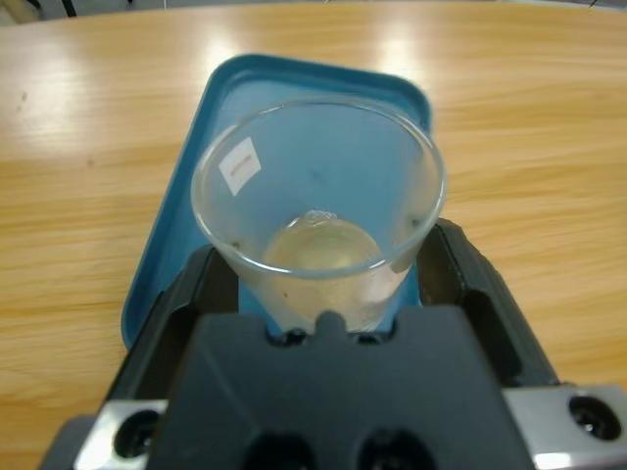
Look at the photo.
The extra depth of pixel x=47, y=98 over pixel x=81, y=368 is six centimetres.
Measured from the camera, pixel x=180, y=80 sits behind pixel x=30, y=221 by four centimetres.
Comparing pixel x=78, y=196 with pixel x=580, y=141, the object at greater depth is pixel x=580, y=141.
From the lens, pixel x=495, y=205 is about twenty-one centimetres away.
